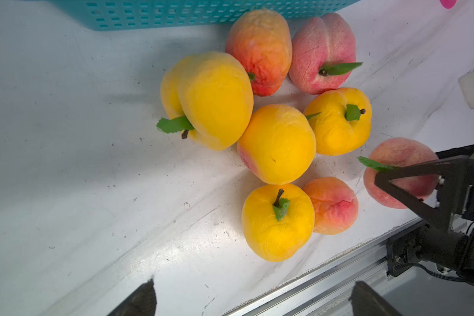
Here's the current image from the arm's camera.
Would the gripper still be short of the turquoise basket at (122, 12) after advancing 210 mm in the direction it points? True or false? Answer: false
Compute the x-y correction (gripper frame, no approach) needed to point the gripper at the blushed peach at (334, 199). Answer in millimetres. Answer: To center the blushed peach at (334, 199) on the tool axis, the gripper moves 96 mm right and 36 mm down.
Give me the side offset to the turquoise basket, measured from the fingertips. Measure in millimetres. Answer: Just about 95 mm left.
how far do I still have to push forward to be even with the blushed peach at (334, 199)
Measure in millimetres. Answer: Around 127 mm forward.
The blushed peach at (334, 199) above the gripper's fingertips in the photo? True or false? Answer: True.
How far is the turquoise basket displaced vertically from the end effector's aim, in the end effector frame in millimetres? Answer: Around 123 mm up, I think.
